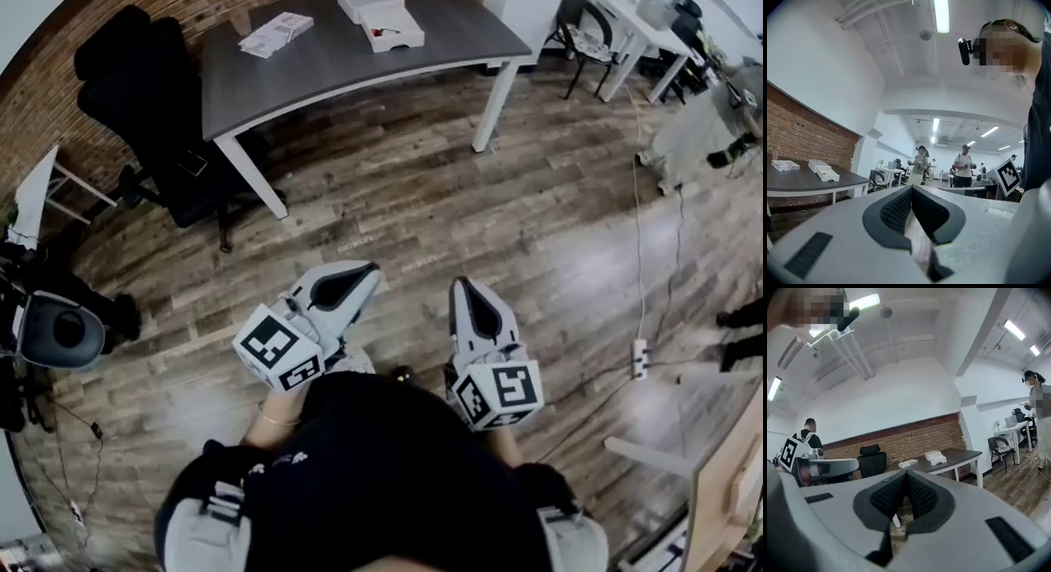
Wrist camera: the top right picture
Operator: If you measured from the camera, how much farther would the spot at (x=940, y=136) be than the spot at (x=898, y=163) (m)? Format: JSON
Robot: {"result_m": 1.91}
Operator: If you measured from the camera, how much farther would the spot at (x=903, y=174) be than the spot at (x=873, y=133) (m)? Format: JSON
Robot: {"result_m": 1.91}
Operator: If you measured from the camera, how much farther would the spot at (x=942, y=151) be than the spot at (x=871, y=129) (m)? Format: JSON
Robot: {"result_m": 3.86}
